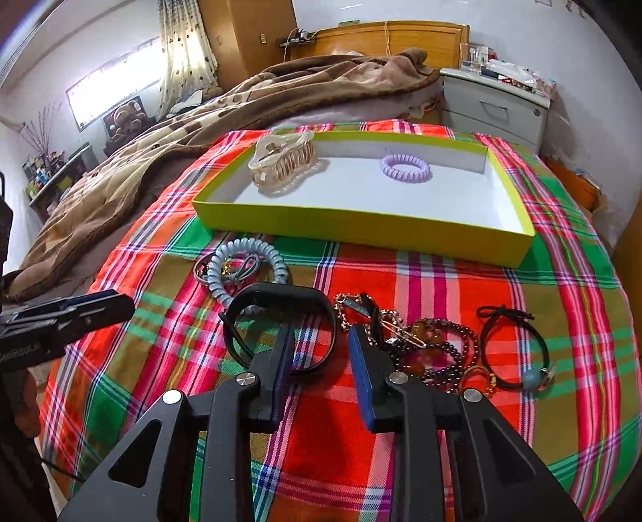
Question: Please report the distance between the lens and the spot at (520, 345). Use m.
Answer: 0.108m

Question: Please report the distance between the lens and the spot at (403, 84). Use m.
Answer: 0.588m

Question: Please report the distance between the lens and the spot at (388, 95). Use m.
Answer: 0.546m

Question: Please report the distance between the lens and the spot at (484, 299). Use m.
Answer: 0.131m

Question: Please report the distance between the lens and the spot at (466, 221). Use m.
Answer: 0.174m

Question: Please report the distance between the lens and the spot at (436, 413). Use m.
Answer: 0.062m

